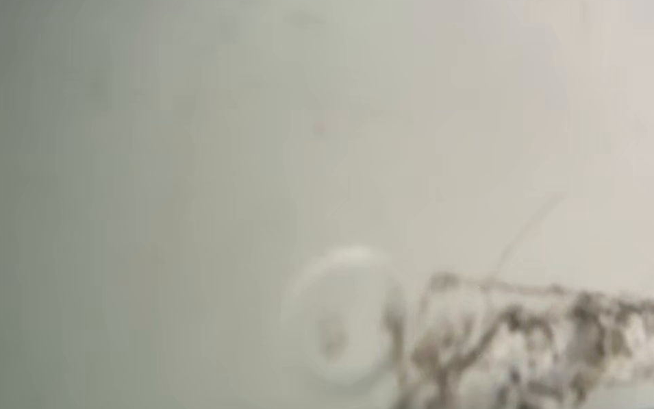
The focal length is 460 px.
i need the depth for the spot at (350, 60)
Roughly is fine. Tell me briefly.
About 5 cm.
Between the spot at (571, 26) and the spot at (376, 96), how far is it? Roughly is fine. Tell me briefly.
About 4 cm apart.
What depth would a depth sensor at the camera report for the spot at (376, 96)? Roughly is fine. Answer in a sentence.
The spot at (376, 96) sits about 5 cm away.
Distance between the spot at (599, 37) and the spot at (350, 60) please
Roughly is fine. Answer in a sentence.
The distance is about 5 cm.
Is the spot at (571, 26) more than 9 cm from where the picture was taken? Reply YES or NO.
NO
